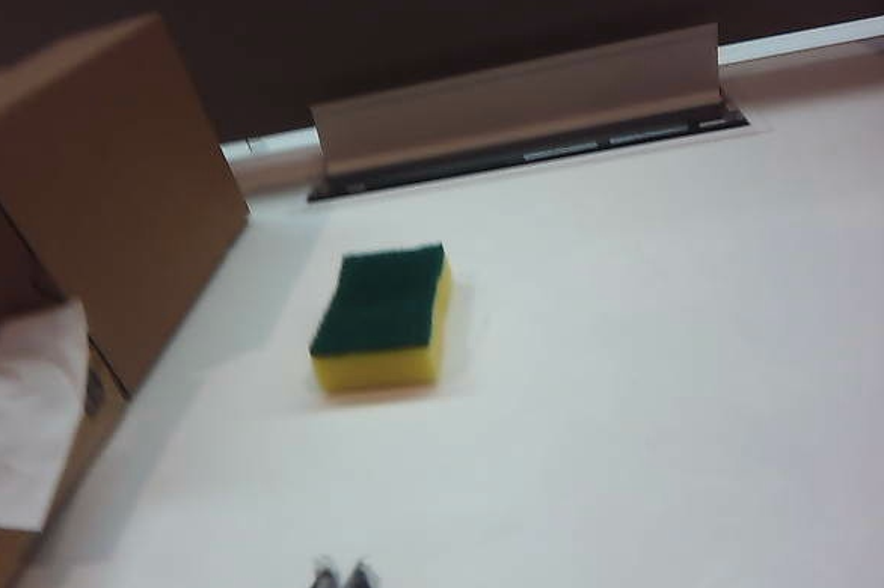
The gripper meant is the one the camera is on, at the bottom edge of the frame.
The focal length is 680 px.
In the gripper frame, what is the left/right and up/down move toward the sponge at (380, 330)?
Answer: left by 0.014 meters; down by 0.131 meters
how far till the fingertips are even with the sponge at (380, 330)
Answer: ~0.261 meters
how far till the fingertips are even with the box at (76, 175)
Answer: ~0.328 meters
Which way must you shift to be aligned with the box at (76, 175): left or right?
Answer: left
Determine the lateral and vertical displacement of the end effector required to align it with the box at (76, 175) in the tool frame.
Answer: left by 0.199 meters; down by 0.066 meters
